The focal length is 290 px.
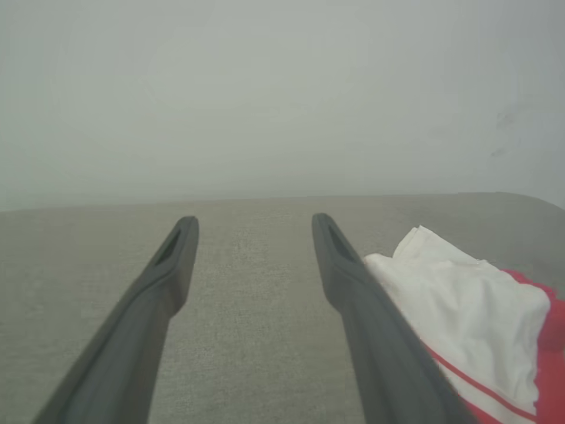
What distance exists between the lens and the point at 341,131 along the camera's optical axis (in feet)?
2.007

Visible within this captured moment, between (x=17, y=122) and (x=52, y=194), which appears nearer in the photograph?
(x=17, y=122)

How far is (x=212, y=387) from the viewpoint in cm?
21.2

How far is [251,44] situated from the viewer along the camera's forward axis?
0.483m

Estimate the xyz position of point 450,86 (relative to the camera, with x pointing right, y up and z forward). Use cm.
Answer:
(36.3, 27.1, 62.2)

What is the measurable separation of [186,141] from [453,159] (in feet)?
2.102

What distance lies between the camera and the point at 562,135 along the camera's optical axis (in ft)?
2.582

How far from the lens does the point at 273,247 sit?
352 mm

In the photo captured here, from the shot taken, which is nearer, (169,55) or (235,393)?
(235,393)

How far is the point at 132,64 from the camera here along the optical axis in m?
0.454

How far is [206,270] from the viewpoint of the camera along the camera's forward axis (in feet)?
1.009

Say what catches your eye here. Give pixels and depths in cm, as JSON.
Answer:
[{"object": "garment", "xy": [469, 311], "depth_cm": 21.4}]

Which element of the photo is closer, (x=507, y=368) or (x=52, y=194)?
(x=507, y=368)

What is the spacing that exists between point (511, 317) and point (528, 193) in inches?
35.51

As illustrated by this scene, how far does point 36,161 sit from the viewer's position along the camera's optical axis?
49.1 cm

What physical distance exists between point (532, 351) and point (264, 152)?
1.635 feet

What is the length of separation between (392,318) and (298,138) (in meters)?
0.559

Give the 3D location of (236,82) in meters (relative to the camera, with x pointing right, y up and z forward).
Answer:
(-0.084, 0.235, 0.509)
